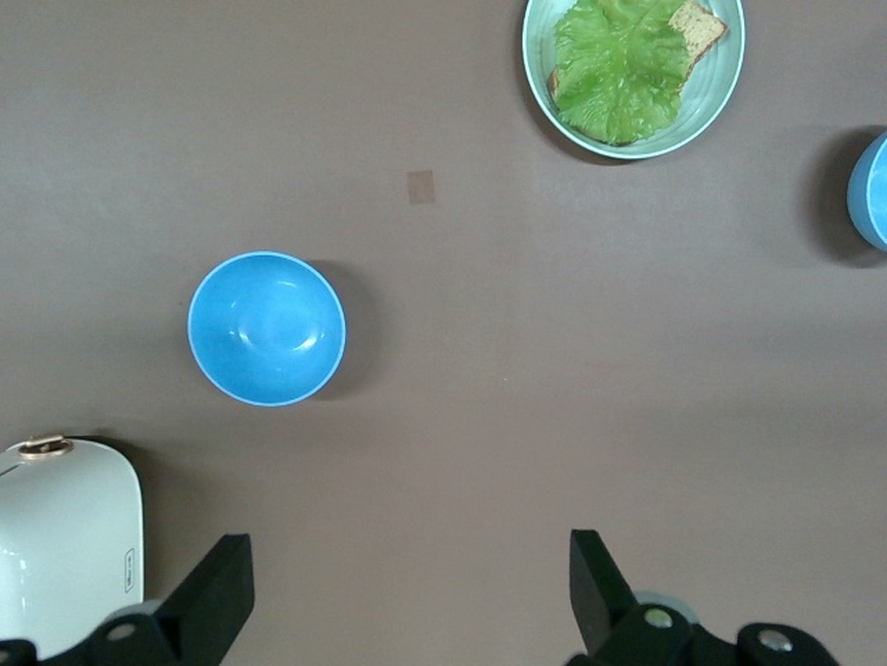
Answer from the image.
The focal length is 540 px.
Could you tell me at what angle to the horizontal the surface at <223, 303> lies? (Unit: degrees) 58
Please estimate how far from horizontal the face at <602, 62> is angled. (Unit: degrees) 6
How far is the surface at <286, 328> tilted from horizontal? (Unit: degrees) 4
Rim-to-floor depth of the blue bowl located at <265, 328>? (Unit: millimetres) 46
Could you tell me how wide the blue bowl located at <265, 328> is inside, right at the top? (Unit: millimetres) 125
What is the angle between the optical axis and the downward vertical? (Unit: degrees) 8
